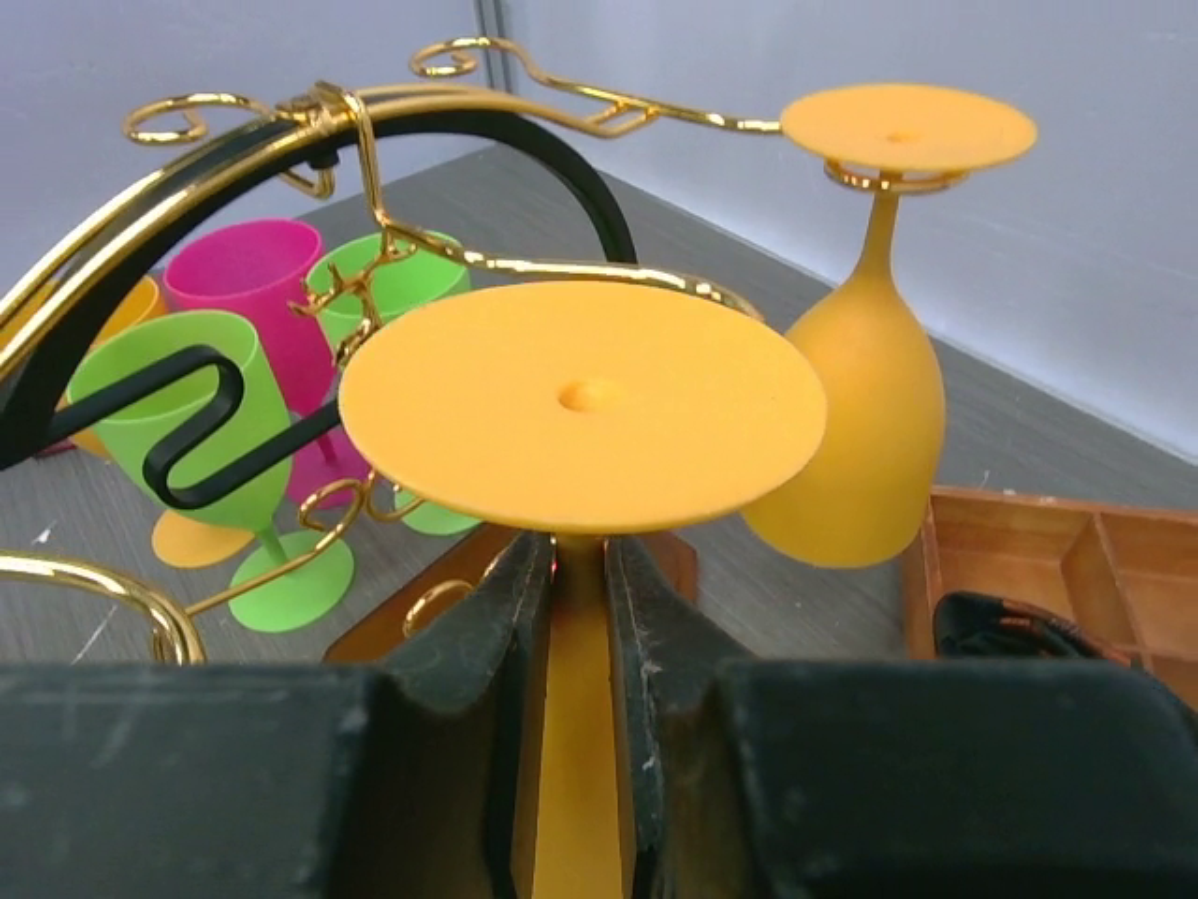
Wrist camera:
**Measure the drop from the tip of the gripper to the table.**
Around 233 millimetres.

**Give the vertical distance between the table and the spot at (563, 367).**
Around 277 millimetres.

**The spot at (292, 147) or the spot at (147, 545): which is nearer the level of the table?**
The spot at (147, 545).

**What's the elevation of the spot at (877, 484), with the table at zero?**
Around 132 millimetres.

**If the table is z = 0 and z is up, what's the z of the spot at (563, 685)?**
Around 236 millimetres.

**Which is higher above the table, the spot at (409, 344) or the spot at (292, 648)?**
The spot at (409, 344).

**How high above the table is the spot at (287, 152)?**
Around 282 millimetres.

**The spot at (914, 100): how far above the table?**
Around 258 millimetres.

